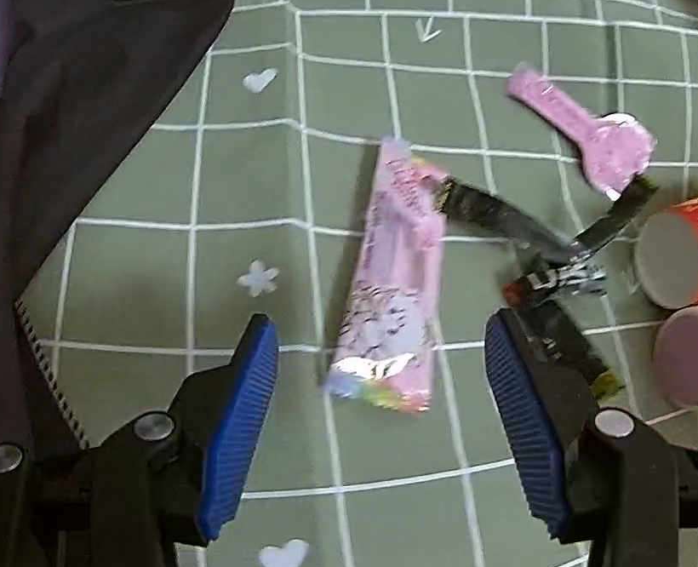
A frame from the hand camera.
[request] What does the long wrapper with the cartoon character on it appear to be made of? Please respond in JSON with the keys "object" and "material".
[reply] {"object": "long wrapper with a cartoon character", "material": "thin plastic film"}
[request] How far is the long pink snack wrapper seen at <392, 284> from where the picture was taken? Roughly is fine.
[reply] Close to 20 centimetres.
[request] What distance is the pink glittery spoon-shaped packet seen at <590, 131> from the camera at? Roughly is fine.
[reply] Close to 26 centimetres.
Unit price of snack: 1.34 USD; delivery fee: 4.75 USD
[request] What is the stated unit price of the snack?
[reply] The stated unit price of the snack is 1.34 USD.
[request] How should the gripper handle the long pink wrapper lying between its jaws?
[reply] It should close gently on the sides of the wrapper to avoid crushing or tearing it.
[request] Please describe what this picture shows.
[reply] The picture shows two blue-padded gripper jaws on either side of a pink wrapper on a green cloth with a white grid, with a pink spoon-shaped item, dark crumpled strips and parts of round objects to the right and dark fabric to the left.
